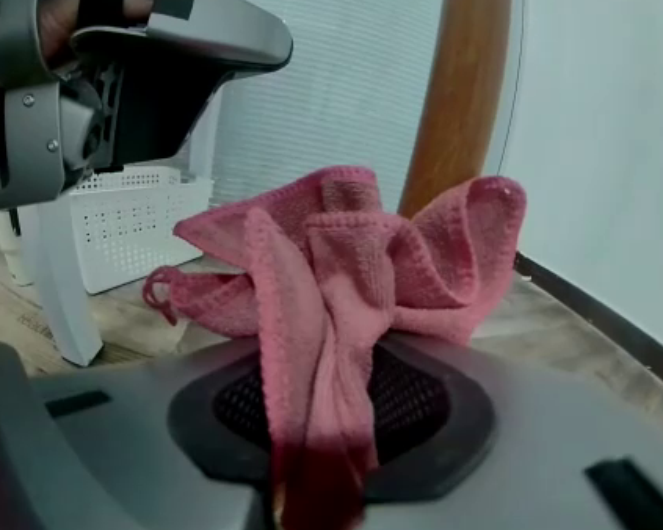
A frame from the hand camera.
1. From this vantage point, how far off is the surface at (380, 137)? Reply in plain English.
66.3 cm, roughly.
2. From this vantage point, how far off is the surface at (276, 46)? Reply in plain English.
8.2 cm, roughly.
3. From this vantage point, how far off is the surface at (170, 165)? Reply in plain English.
53.1 cm, roughly.
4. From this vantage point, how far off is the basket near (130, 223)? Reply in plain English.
34.2 cm, roughly.
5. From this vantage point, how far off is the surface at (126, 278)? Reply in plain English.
38.0 cm, roughly.
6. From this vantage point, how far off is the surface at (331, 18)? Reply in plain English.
43.4 cm, roughly.
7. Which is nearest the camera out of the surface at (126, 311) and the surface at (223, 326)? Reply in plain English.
That's the surface at (223, 326).
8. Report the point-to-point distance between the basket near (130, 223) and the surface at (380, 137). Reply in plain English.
Roughly 69.3 cm in a straight line.
